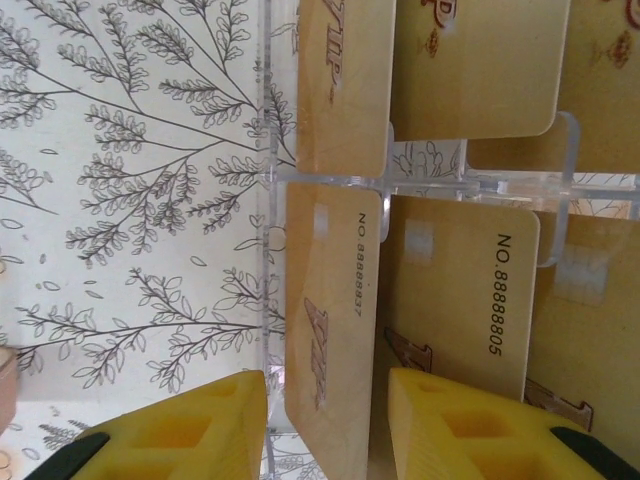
Counting objects from the left edge of the photo, would the gold rectangular VIP card located at (458, 260) be counted before the tan card located at (332, 220)? no
In a mirrored, selfie-style preview of this shot, which way from the tan card located at (332, 220) is the gold rectangular VIP card located at (458, 260): right or left? left
